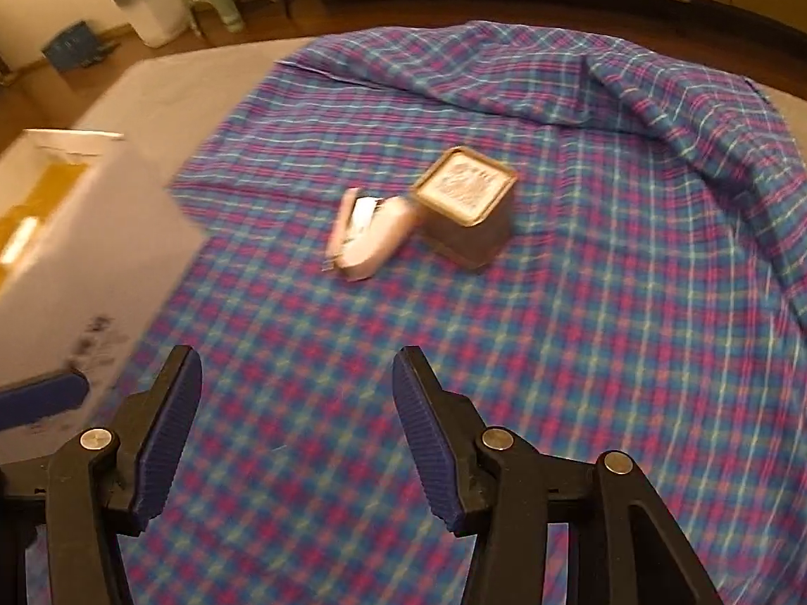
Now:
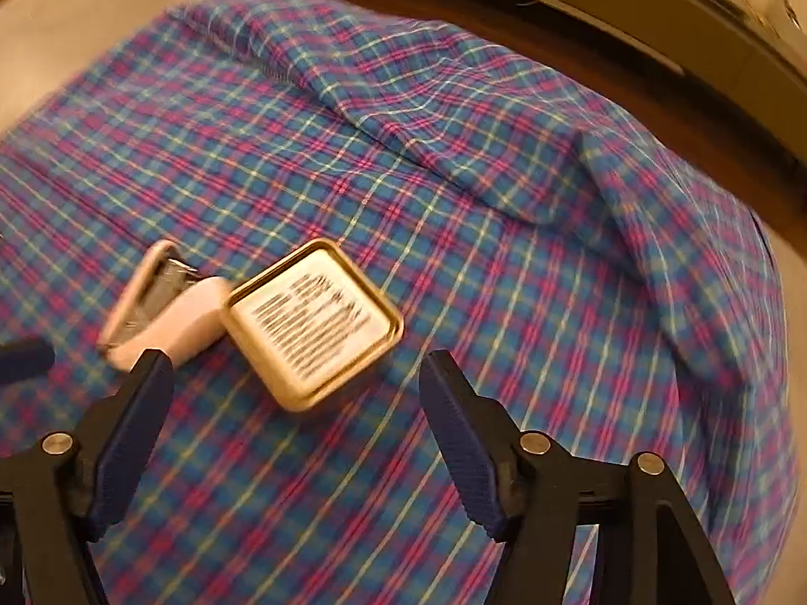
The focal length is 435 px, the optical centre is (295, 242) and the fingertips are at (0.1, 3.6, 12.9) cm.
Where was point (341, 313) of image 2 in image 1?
[479, 176]
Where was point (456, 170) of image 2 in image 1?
[518, 107]
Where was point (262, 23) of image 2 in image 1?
[358, 52]
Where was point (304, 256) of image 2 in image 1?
[449, 158]
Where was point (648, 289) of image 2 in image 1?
[664, 139]
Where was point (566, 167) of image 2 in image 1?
[583, 82]
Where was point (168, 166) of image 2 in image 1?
[329, 158]
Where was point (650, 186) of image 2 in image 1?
[643, 76]
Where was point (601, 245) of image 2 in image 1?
[624, 124]
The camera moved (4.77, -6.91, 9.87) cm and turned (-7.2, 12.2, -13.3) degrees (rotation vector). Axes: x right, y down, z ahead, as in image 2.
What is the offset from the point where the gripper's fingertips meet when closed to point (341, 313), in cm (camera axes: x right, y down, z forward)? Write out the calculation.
In image 1: (479, 176)
Lens distortion: small
Without the rotation = (479, 176) rotated by (7.2, -12.2, 13.3) degrees = (396, 158)
Disparity in y = 158 − 313 = -155 px
Pixels from centre = 158 − 242 = -84 px
Depth = (focal length × move down − pixels from centre × move ahead) ÷ disparity = (435 × (-6.91) − (-84) × 9.87) ÷ (-155) = (-3005.85 − (-829.08)) ÷ (-155) = -2176.77 ÷ (-155) = 14.0 cm
Right of the camera = (x − centre x) × depth ÷ focal length = (341 − 295) × 14.0 ÷ 435 = 1.5 cm
Down from the camera = (y − centre y) × depth ÷ focal length = (313 − 242) × 14.0 ÷ 435 = 2.3 cm
From the fingertips = (right, down, depth) − fingertips = (1.5, 2.3, 14.0) − (0.1, 3.6, 12.9) = (1.4, -1.3, 1.1) cm
Between the fingers? maybe
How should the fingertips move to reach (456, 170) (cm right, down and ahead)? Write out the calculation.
In image 1: (518, 107)
Lens distortion: too large to triangulate
Depth ≈ 21.3 cm
Right of the camera ≈ 8.4 cm
Down from the camera ≈ -3.8 cm
From the fingertips = (right, down, depth) − fingertips = (8.4, -3.8, 21.3) − (0.1, 3.6, 12.9) = (8.3, -7.4, 8.4) cm
Between the fingers? no
